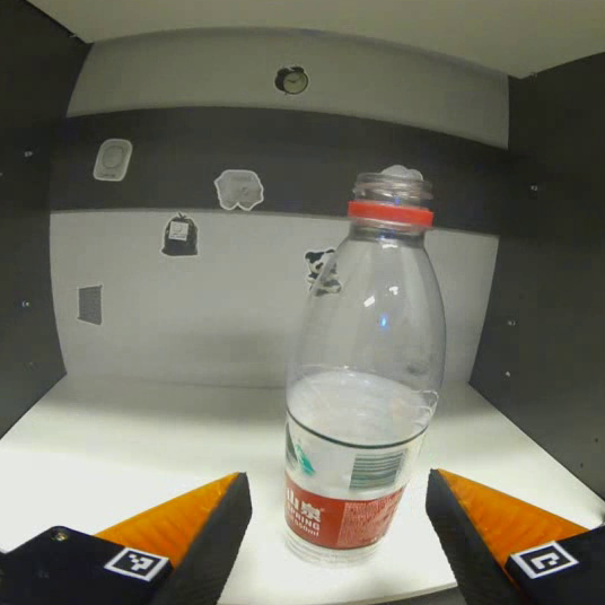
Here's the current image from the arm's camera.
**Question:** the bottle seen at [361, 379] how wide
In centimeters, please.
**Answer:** The breadth of the bottle seen at [361, 379] is about 5.9 cm.

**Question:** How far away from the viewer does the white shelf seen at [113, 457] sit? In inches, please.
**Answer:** In camera coordinates, the white shelf seen at [113, 457] has a depth of 8.8 in.

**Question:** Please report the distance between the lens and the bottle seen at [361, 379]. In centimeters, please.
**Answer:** Along the camera's viewing axis, the bottle seen at [361, 379] is 11.9 cm out.

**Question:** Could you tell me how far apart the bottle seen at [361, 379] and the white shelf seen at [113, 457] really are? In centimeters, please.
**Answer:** The distance separating the bottle seen at [361, 379] and the white shelf seen at [113, 457] is roughly 23.8 cm.

